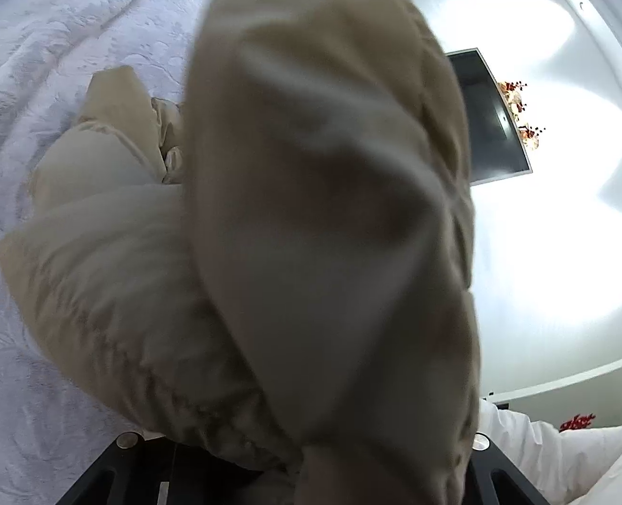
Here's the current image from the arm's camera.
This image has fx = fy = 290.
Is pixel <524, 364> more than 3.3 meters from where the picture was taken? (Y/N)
N
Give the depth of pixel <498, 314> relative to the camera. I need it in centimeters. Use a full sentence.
From the lens, pixel <498, 314> is about 175 centimeters away.
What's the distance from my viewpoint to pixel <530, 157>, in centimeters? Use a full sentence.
From the viewpoint of this photo, pixel <530, 157> is 169 centimeters away.
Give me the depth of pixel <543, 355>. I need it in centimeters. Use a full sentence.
The depth of pixel <543, 355> is 150 centimeters.
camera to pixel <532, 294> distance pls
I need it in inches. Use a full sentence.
Pixel <532, 294> is at a depth of 64 inches.
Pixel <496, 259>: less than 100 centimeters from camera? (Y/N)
N
